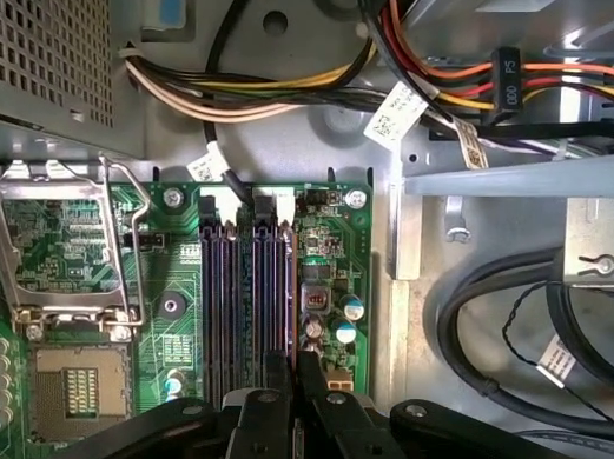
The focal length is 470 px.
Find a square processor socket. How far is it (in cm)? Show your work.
Pixel: (79, 383)
Edge pixels: (31, 394), (130, 392)
Apparent size = sqrt((130 - 31)^2 + (394 - 392)^2) = 99 px
Physical size ≈ 4.1 cm
Depth = focal length * physical size / apparent size = 470 * 4.1 / 99 = 19.5 cm
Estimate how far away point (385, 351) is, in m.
0.20
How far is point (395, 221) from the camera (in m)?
0.19
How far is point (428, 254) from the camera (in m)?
0.20
